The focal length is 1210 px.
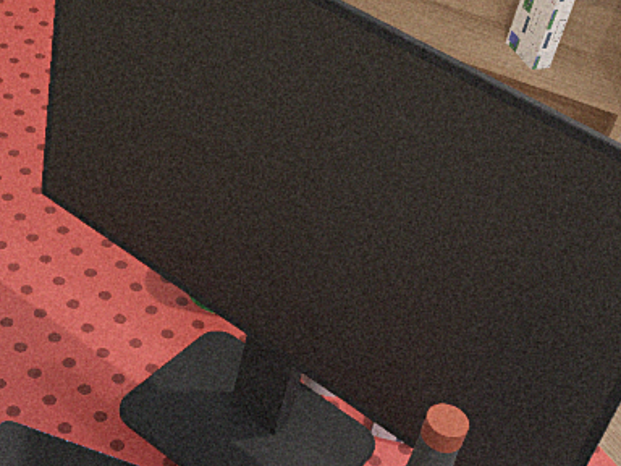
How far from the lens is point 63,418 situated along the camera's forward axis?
118.1 cm

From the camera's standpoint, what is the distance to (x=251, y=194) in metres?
1.057

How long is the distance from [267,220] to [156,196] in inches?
5.20

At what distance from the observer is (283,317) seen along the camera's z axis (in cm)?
110.5

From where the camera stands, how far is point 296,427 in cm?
122.1

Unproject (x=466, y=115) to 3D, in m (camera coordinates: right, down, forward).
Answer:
(0.113, -0.085, 0.889)

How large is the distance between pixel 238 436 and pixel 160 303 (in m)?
0.200

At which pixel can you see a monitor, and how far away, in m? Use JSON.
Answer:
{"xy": [346, 224], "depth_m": 1.007}

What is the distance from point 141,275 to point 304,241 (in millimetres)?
362

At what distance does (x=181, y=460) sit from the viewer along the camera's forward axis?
116.1 cm

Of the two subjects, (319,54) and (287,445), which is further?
(287,445)

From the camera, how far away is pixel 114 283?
1.335 metres

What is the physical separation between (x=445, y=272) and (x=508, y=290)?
0.054 m

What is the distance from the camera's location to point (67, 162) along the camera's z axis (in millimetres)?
1190

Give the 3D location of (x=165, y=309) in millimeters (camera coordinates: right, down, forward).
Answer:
(-158, 84, 1321)

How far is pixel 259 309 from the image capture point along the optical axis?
44.06 inches
